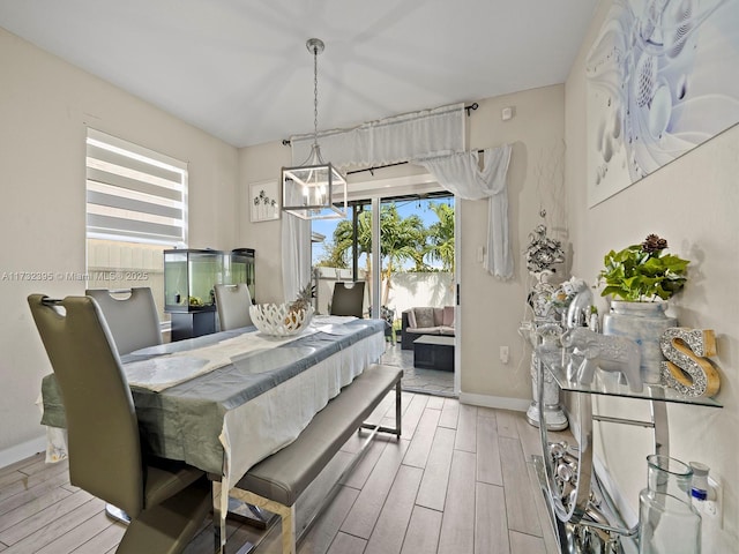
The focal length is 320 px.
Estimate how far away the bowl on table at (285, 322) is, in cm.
200.6
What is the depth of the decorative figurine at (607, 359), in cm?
104.7
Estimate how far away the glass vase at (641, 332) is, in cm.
108.2
